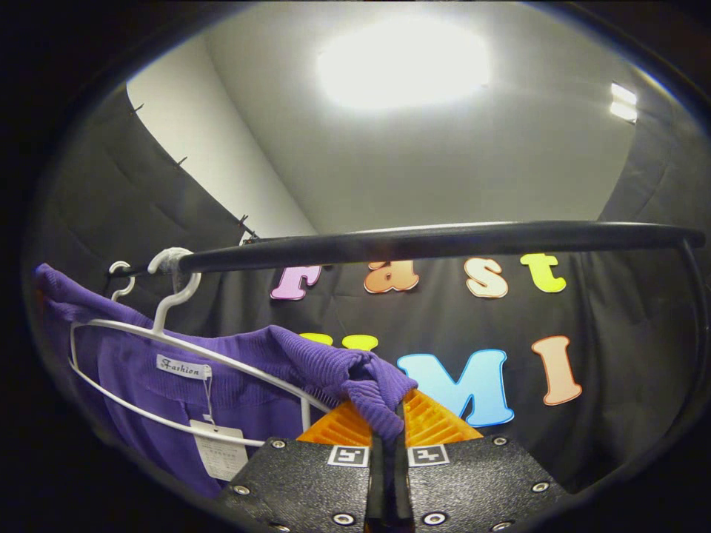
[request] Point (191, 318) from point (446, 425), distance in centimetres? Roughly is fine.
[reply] I get 109 centimeters.
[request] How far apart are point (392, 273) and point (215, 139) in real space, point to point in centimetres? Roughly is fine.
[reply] It's about 195 centimeters.
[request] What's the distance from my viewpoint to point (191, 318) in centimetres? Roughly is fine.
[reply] Roughly 83 centimeters from the viewpoint.
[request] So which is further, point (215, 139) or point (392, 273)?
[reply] Point (215, 139) is more distant.
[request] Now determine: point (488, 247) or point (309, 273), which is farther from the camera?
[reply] That would be point (309, 273).
